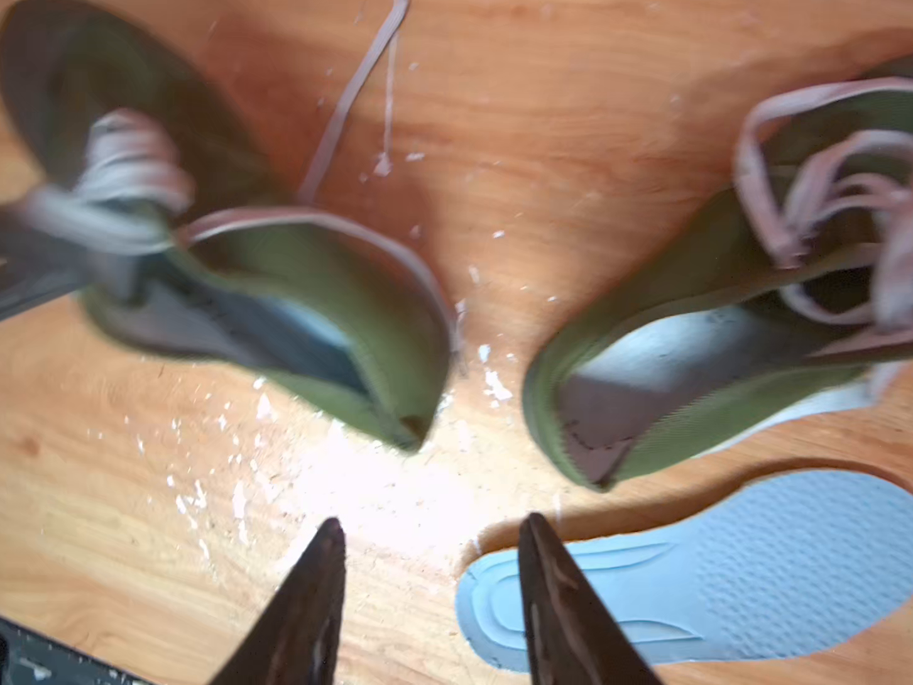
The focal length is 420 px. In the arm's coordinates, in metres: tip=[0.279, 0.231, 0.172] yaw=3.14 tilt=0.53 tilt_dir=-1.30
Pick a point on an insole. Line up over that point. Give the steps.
Insole: at (777, 573)
Spot straight below the gripper: (480, 403)
Offset right in the picture ≈ 0.157 m
Offset up in the picture ≈ -0.079 m
Picture right, in the arm's axes = (cos(yaw), sin(yaw)) = (cos(3.14), sin(3.14)) = (-1.000, 0.002)
Picture up, in the arm's axes = (-sin(yaw), cos(yaw)) = (-0.002, -1.000)
Move = offset right × picture right + offset up × picture up = 0.157 × (-1.000, 0.002) + (-0.079) × (-0.002, -1.000) = (-0.157, 0.079) m
Goal = tip + move = (0.279, 0.231) + (-0.157, 0.079) = (0.122, 0.310) m
Distance to move = √((-0.157)² + 0.079²) = 0.176 m
Lined up before the move (within 0.02 m)? 0.176 ≥ 0.02, so no
